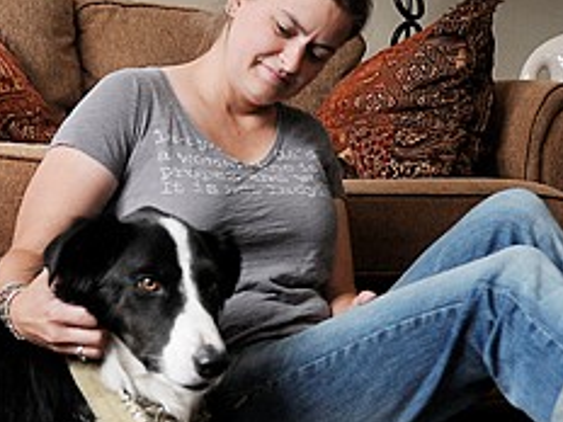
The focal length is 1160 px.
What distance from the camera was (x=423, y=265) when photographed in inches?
73.2

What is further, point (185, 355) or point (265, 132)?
point (265, 132)

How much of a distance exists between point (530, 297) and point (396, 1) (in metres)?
3.18

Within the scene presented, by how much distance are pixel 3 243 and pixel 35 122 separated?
2.64 feet

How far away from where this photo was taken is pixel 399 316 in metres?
1.56

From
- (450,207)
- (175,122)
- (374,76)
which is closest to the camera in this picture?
(175,122)

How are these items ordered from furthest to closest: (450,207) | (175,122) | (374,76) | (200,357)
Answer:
(374,76), (450,207), (175,122), (200,357)

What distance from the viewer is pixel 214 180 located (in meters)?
1.75

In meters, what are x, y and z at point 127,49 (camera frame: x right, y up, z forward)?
(-0.45, 0.47, 3.40)

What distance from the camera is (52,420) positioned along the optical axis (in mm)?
1506

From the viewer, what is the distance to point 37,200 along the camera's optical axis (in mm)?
1679

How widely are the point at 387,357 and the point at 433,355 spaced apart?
6 centimetres

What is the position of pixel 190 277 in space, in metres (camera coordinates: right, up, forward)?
(-0.12, -0.09, 1.53)

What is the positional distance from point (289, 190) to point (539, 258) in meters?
0.47

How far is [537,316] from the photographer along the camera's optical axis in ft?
4.67

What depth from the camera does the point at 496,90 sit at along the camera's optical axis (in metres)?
3.10

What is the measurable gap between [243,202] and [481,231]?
1.20 ft

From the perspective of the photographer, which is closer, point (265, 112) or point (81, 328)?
point (81, 328)

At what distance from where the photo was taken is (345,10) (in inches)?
70.5

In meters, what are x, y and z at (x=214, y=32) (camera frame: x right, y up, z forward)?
(-0.12, 0.32, 2.07)

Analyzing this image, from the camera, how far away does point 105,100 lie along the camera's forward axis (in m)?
1.75

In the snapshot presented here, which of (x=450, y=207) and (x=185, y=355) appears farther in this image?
(x=450, y=207)

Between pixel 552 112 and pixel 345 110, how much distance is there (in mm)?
522
